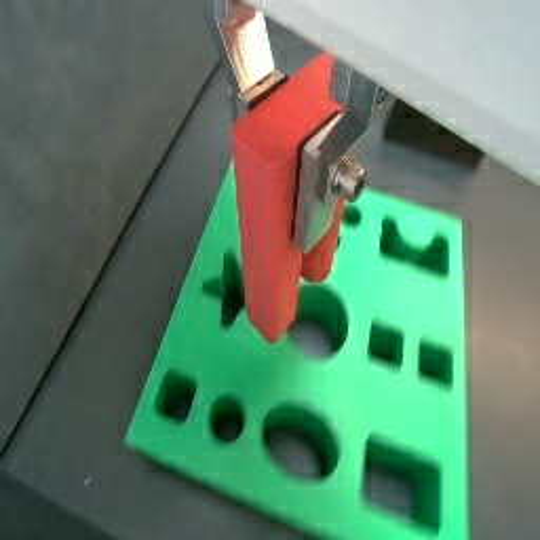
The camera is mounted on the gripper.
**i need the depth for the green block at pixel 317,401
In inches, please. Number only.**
9.5

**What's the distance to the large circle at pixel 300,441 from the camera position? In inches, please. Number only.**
10.8

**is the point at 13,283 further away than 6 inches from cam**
yes

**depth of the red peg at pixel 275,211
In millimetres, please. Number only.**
121

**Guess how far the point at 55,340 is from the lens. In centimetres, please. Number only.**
29.7

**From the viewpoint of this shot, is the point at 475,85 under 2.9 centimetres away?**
no

